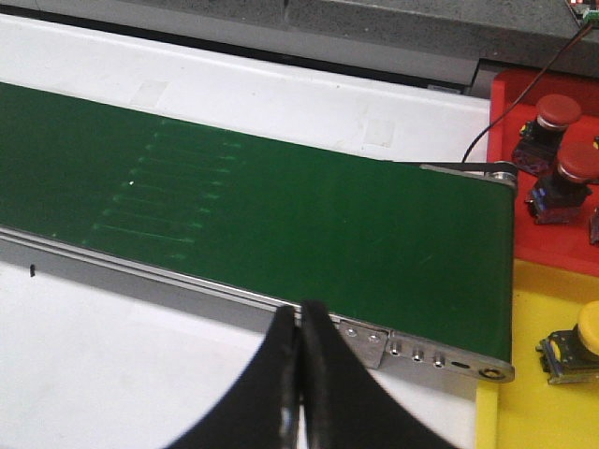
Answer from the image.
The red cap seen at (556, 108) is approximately 3.7 cm in width.
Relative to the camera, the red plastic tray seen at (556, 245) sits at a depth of 41.9 cm.
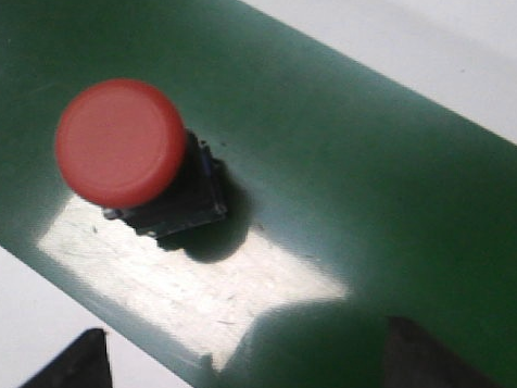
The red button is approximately 2.8 cm in width.
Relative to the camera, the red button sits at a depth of 11.2 cm.
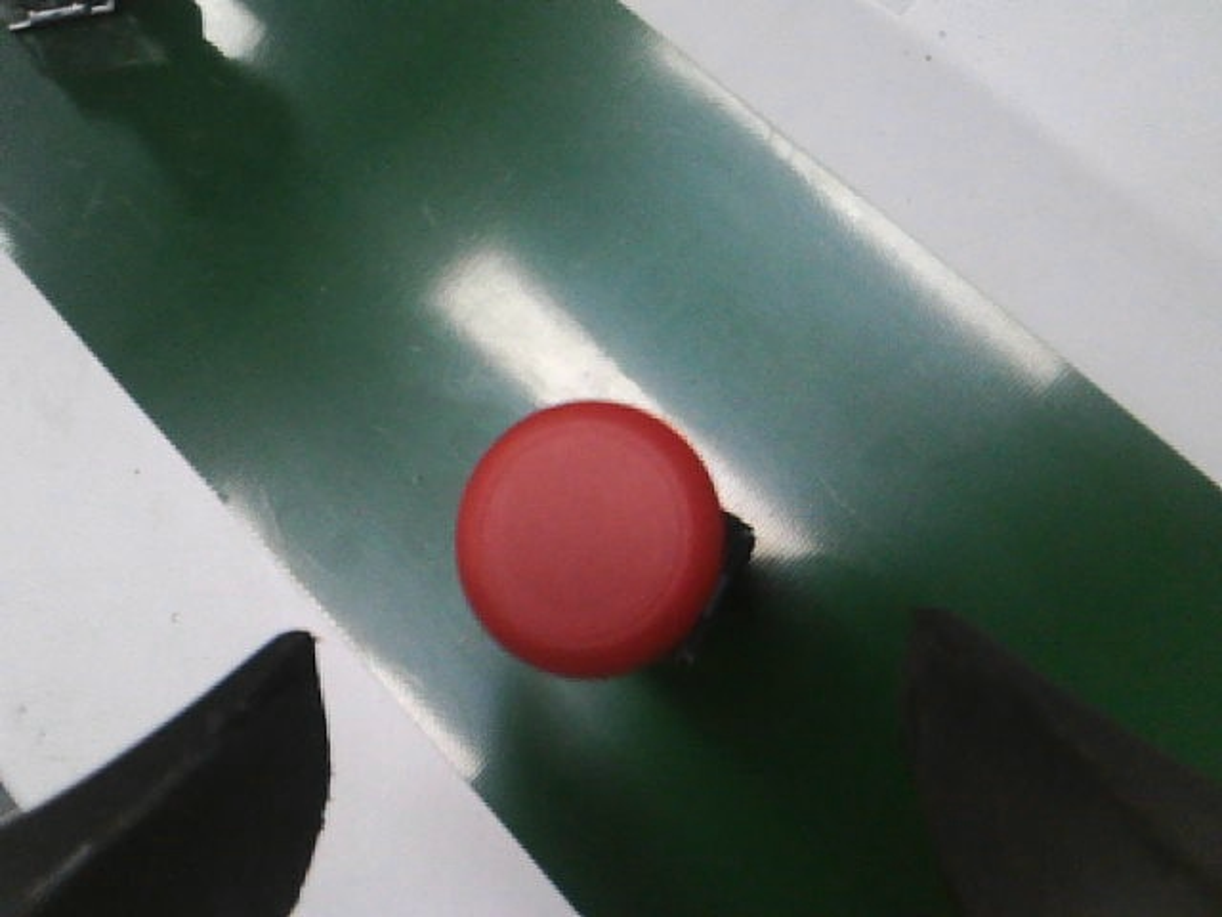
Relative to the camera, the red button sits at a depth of 13.3 cm.
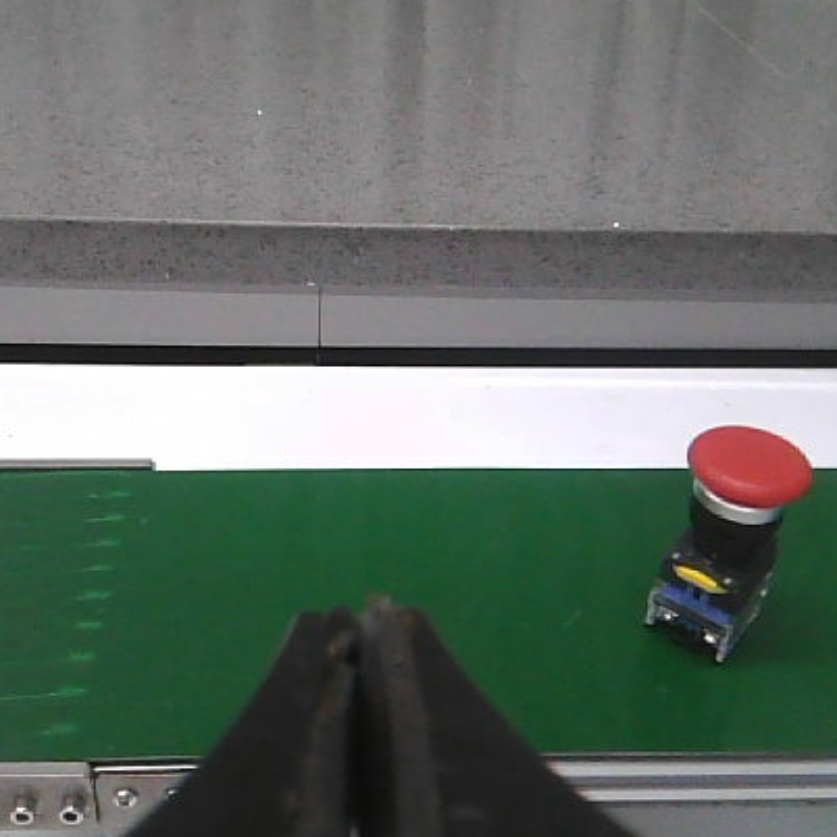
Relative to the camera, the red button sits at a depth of 33.9 cm.
